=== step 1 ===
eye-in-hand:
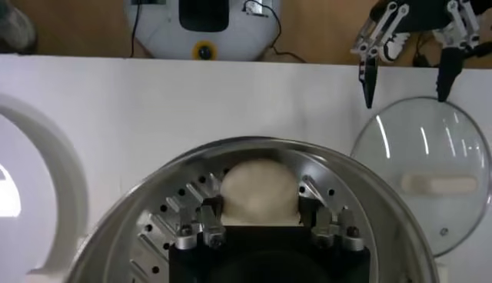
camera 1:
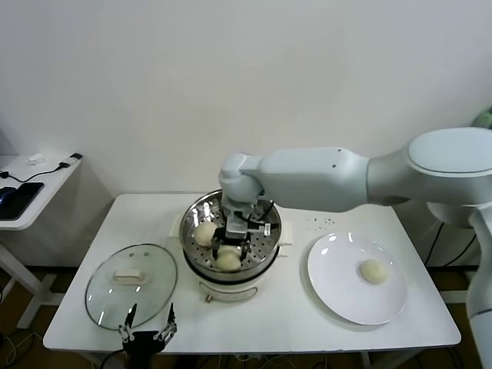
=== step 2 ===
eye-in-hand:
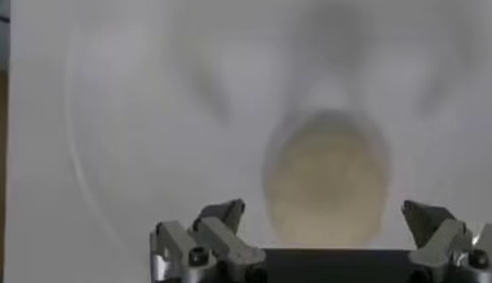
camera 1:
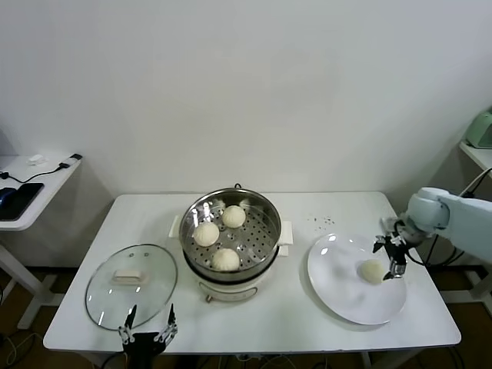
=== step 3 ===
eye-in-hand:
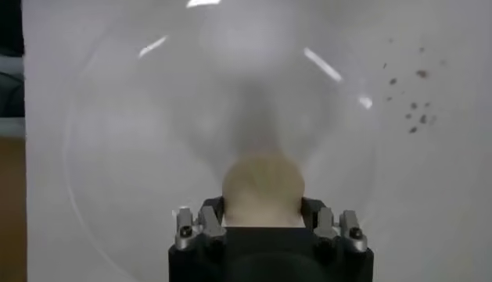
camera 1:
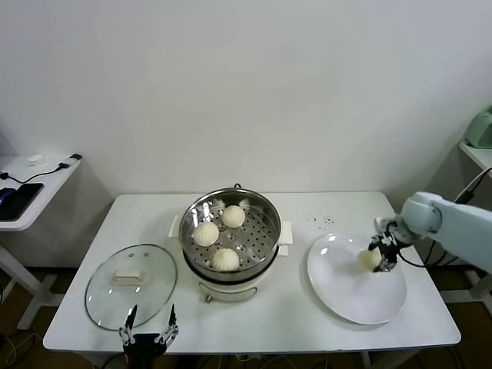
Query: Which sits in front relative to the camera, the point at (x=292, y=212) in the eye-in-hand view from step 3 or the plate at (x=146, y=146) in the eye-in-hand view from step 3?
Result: The point at (x=292, y=212) in the eye-in-hand view from step 3
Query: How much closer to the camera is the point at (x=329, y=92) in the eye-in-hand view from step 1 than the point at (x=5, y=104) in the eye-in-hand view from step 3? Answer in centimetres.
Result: 35.9 centimetres
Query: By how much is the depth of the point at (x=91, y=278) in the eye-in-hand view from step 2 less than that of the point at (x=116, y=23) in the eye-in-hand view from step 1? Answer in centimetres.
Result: 79.1 centimetres
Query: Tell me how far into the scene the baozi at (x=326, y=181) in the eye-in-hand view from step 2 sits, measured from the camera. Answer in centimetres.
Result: 29.1 centimetres
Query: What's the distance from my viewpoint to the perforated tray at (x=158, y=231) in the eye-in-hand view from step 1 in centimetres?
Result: 23.7 centimetres
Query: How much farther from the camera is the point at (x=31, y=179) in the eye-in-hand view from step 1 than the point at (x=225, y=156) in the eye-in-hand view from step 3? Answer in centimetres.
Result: 6.7 centimetres
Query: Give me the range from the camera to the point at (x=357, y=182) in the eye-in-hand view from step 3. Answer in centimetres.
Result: 29.1 centimetres
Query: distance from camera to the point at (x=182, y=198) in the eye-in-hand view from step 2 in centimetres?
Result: 29.8 centimetres
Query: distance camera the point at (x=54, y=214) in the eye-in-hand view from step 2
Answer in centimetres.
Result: 30.8 centimetres
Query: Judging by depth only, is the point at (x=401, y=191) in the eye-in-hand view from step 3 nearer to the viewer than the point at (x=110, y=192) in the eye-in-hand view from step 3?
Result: No
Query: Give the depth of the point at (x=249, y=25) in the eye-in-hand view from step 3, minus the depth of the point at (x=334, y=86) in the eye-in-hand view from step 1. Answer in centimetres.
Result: -15.3 centimetres
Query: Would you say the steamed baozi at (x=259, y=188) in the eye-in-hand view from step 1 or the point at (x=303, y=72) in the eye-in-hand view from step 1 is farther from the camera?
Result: The point at (x=303, y=72) in the eye-in-hand view from step 1
